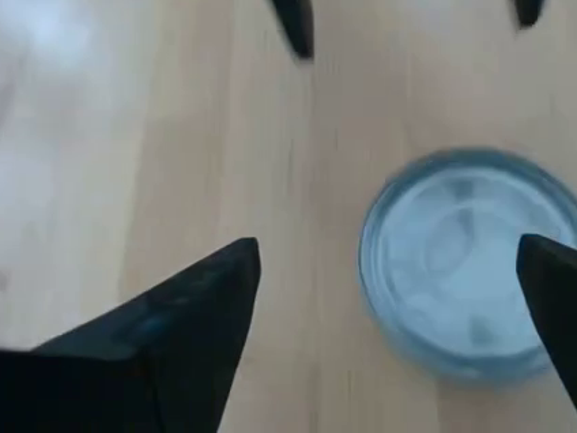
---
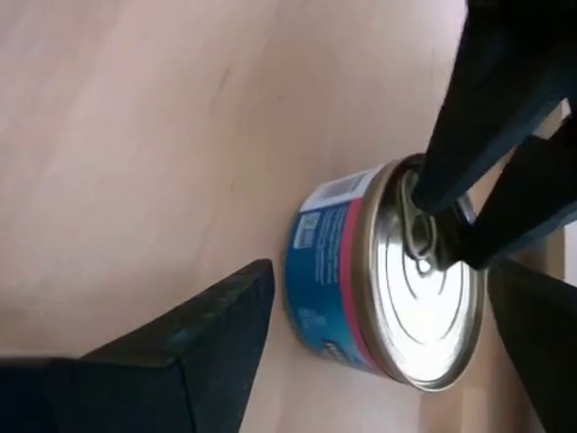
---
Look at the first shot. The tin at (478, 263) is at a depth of 18 centimetres.
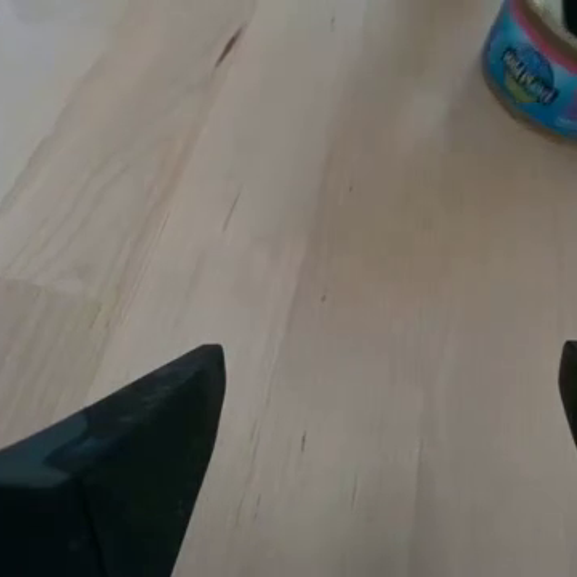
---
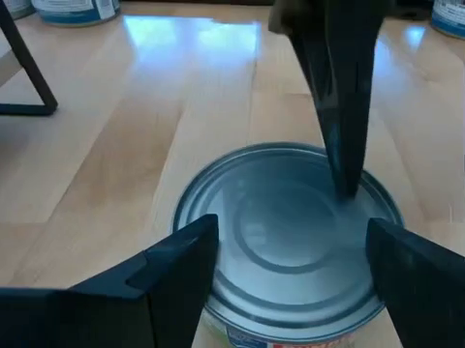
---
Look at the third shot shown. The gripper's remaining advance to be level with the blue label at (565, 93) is 13 centimetres.
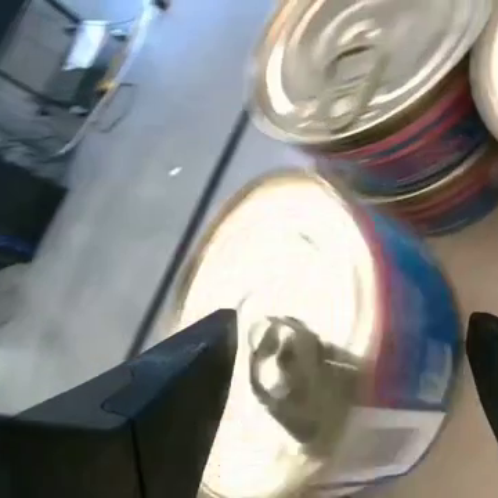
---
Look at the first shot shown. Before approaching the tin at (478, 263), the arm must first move 5 centimetres to the right and 4 centimetres down.
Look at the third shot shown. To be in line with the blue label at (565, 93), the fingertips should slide 8 centimetres to the right.
